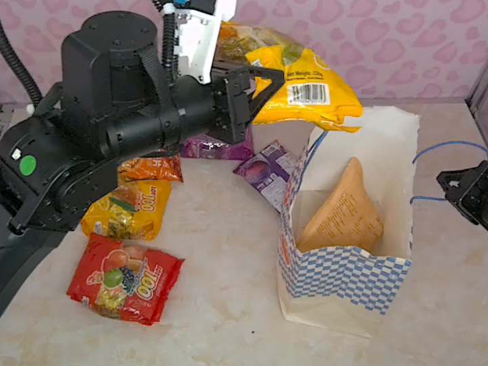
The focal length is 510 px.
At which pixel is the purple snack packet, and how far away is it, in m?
(271, 170), 1.067 m
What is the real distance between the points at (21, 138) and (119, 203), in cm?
60.0
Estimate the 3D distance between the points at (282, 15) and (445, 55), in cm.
40.3
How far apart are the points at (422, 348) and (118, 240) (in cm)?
57.1
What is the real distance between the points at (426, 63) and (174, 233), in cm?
71.3
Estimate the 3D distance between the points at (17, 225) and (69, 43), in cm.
13.7
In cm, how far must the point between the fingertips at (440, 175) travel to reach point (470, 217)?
9.9
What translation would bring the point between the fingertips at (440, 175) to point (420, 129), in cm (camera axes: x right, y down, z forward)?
0.4, -7.0, 7.9
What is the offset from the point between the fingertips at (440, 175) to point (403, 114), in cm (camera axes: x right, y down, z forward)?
-1.0, -9.7, 11.4
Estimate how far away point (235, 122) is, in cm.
44.5
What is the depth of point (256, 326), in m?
0.890
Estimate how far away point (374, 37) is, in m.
1.126
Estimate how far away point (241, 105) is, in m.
0.439
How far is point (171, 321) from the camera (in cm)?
89.9
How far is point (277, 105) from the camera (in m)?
0.517
